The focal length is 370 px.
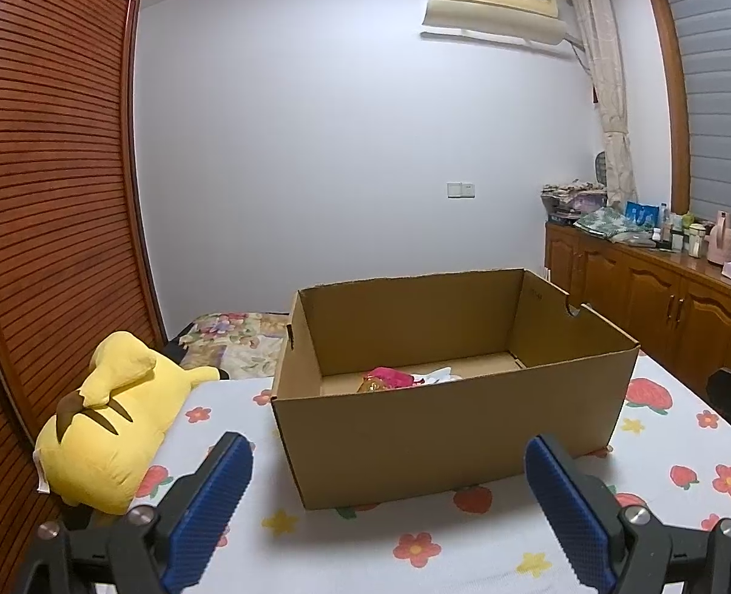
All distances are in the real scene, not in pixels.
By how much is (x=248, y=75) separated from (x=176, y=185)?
0.753 meters

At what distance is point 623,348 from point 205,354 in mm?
1156

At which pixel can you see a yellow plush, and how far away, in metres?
[108,417], 0.497 metres

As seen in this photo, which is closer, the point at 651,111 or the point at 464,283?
the point at 464,283

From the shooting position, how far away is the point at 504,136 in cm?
200.4

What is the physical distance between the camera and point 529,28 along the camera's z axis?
1621 millimetres

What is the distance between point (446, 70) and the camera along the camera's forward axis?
185.5 centimetres

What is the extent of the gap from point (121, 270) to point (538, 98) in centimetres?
235.9

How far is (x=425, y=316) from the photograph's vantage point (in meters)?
0.477

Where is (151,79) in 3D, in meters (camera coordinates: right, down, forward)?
(-1.290, -1.331, 1.688)

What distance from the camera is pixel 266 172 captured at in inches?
77.55

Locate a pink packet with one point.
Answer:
(390, 378)

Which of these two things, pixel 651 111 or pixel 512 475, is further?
pixel 651 111

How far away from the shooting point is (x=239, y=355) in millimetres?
1152

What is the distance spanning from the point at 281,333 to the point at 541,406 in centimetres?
119.2

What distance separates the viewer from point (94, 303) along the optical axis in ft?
2.708

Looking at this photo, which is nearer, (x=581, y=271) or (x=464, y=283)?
(x=464, y=283)

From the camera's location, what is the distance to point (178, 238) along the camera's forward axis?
6.656ft

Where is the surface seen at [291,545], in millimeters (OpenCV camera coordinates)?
(-63, 195, 244)
